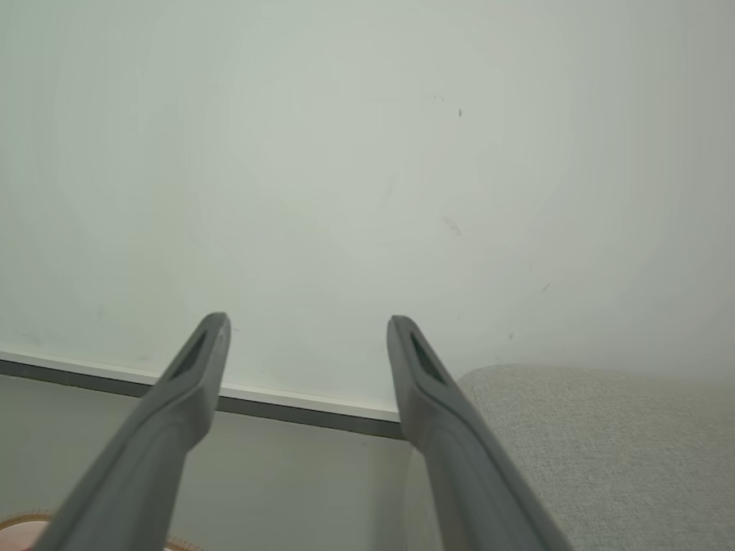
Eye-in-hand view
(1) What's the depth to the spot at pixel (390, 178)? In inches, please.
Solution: ~24.7 in
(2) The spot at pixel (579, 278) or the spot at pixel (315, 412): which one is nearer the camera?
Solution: the spot at pixel (579, 278)
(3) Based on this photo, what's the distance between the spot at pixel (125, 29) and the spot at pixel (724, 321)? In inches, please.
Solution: ~40.7 in
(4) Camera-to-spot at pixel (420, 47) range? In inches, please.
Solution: ~22.3 in
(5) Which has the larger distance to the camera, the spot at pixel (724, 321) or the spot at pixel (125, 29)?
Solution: the spot at pixel (724, 321)
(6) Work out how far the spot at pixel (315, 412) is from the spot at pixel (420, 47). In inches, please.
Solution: ~25.5 in
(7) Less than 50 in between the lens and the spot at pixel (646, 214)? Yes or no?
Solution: yes
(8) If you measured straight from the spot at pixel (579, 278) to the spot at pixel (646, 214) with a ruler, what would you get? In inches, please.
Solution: ~4.9 in
